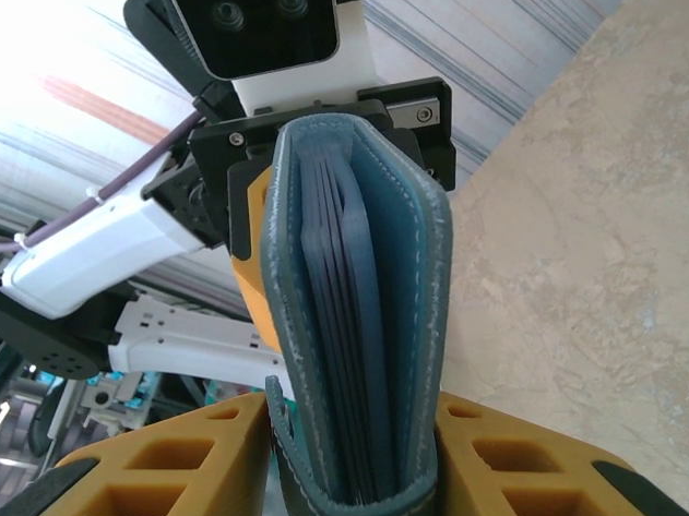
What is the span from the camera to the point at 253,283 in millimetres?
116

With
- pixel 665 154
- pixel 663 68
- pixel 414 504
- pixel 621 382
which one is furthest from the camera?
pixel 663 68

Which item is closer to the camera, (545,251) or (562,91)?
(545,251)

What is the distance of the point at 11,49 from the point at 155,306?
0.41 meters

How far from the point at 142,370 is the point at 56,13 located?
1.493ft

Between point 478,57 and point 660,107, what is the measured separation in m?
0.25

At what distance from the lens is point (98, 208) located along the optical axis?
0.967 ft

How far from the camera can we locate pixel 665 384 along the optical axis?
295 mm

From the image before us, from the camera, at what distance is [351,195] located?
0.06 m

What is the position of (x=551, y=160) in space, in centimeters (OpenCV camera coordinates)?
(23.3, -10.9, 48.2)

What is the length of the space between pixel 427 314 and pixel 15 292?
1.256ft

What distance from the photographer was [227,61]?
12.8 cm

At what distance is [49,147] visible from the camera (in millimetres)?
618

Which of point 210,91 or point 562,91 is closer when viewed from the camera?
point 210,91

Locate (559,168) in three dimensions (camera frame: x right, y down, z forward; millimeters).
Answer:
(234, -98, 467)

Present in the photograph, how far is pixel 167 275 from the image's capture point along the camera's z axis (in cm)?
75.9

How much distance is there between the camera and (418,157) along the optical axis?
13.3 cm

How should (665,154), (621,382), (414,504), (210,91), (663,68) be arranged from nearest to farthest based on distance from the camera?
1. (414,504)
2. (210,91)
3. (621,382)
4. (665,154)
5. (663,68)

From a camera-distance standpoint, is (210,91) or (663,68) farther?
(663,68)

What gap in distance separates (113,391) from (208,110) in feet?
2.29

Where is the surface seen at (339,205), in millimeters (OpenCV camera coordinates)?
(-1, -7, 60)

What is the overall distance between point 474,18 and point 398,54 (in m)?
0.10

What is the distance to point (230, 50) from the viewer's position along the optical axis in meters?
0.12
